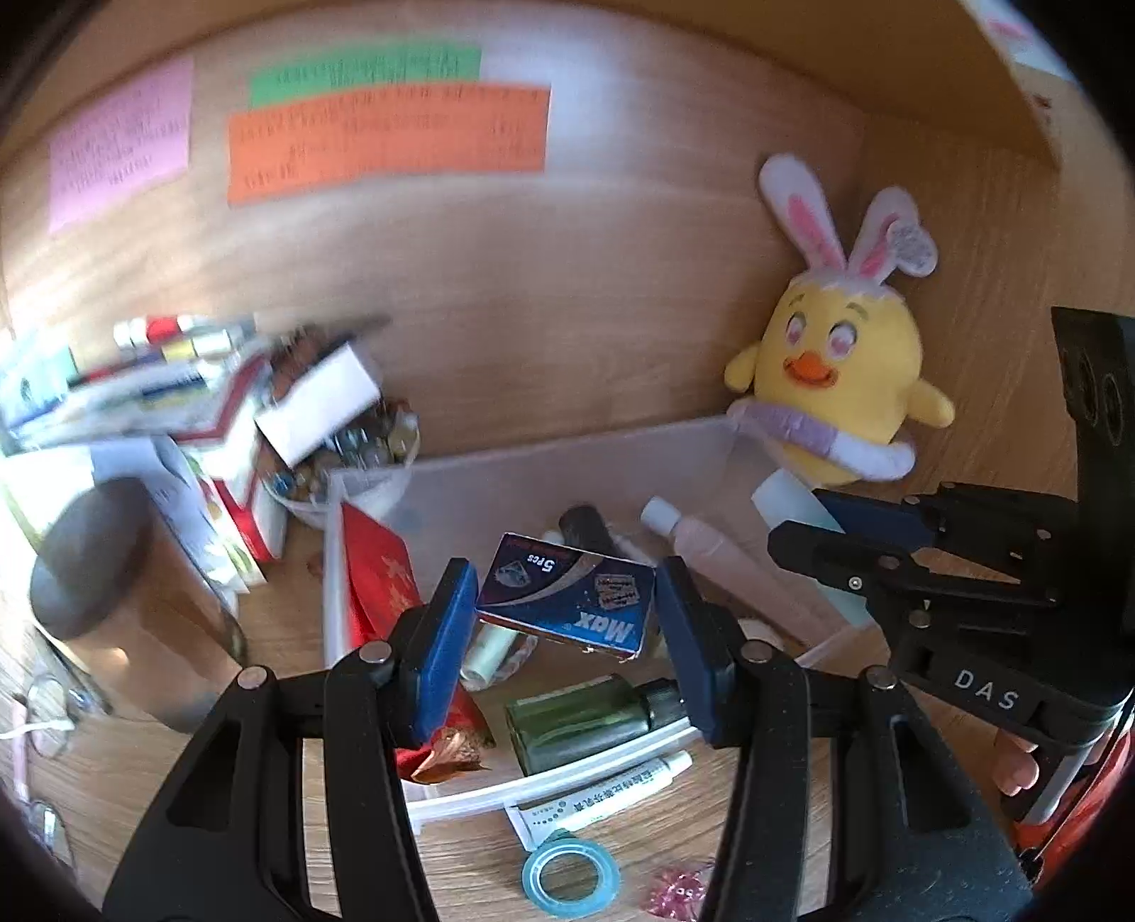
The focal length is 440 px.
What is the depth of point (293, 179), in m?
0.187
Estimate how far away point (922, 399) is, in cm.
24.6
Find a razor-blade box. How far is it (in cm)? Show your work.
Position in the image: (550, 590)
Edge pixels: (487, 573), (647, 615)
Size in pixels = √((647 - 487)² + (615 - 573)²) = 165 px
Physical size ≈ 4.7 cm
Depth = focal length · physical size / size in pixels = 440 · 4.7 / 165 = 12.5 cm
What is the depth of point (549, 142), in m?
0.231
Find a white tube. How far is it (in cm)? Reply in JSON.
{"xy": [573, 811], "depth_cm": 14.1}
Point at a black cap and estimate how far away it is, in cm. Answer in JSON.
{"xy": [660, 696], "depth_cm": 16.8}
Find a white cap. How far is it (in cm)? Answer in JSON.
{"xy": [660, 516], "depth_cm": 28.1}
